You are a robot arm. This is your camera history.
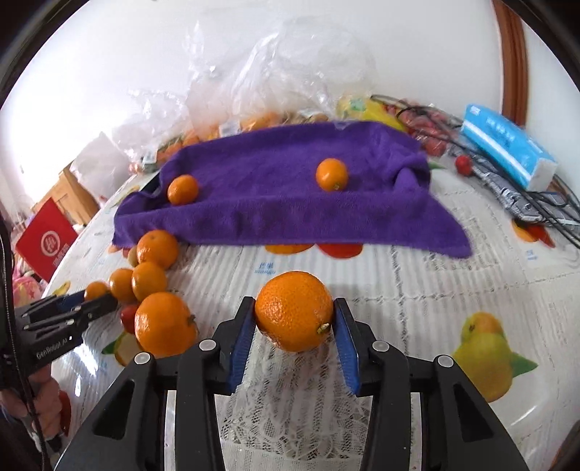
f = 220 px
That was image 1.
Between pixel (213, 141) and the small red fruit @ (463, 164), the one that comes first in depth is the small red fruit @ (463, 164).
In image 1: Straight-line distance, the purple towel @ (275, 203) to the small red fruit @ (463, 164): 0.242 meters.
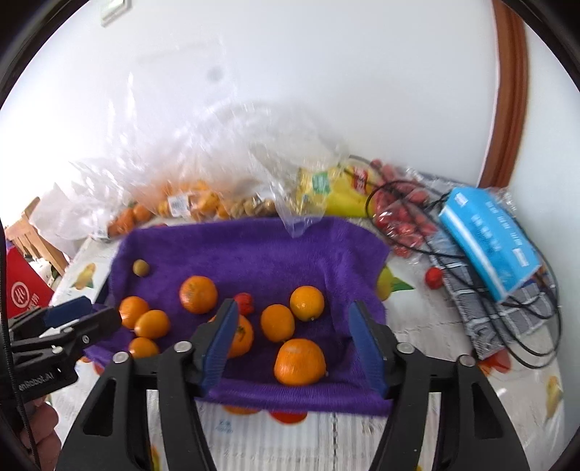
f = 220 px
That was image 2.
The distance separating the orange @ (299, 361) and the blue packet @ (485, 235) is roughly 0.249 meters.
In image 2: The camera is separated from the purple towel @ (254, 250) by 0.290 meters.
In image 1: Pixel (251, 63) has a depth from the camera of 0.253 meters.
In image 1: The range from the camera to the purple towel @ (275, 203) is 0.164 meters.
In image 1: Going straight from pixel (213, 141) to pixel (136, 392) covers 0.369 meters.
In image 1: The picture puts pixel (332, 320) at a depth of 0.107 meters.
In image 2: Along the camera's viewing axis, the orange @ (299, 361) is 0.153 meters out.
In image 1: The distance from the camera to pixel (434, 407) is 0.048 meters.
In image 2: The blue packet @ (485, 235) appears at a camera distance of 0.193 meters.
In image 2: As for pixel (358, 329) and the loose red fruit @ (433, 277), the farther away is the loose red fruit @ (433, 277).
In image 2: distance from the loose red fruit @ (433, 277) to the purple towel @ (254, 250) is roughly 0.227 meters
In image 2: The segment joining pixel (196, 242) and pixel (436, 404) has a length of 0.349 meters.
